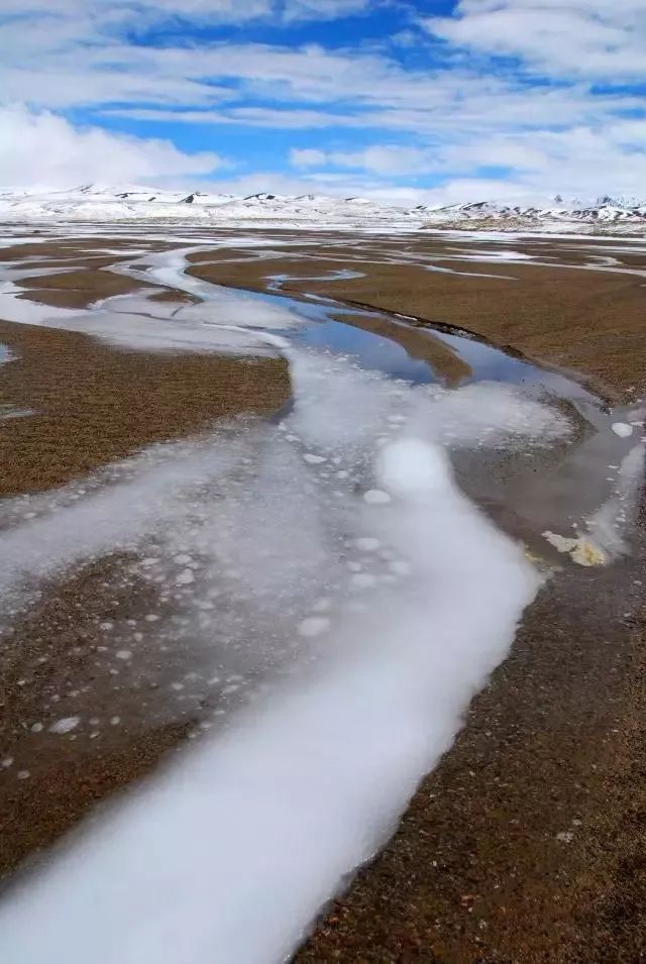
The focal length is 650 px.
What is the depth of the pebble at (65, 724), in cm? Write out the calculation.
Endpoints: (50, 731), (80, 719)
Actual size: about 19.6 cm
Size in pixels = sqrt((80 - 50)^2 + (731 - 719)^2) = 32 px
Distance = focal length * actual size / size in pixels = 650 * 19.6 / 32 = 398.1 cm
